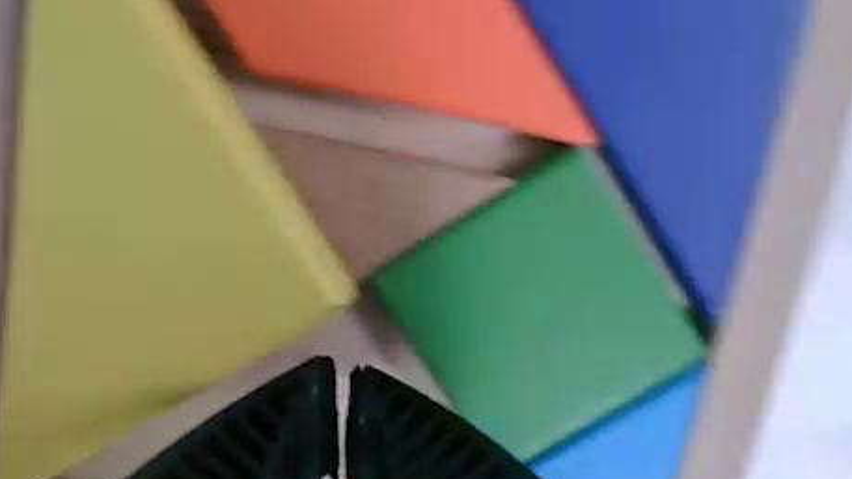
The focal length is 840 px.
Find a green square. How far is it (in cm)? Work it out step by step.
Location: (539, 312)
Opposite edges: (434, 375), (646, 246)
Apparent span = √((646 − 434)² + (375 − 246)²) = 248 px
Actual span ≈ 3.7 cm
Depth = focal length × actual span ÷ apparent span = 840 × 3.7 ÷ 248 = 12.5 cm
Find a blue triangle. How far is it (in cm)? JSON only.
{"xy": [673, 43], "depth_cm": 11.7}
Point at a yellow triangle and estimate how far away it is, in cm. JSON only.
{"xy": [172, 261], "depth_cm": 12.0}
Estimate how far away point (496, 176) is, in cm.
12.8
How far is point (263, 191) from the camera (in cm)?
11.5
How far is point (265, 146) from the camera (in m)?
0.127
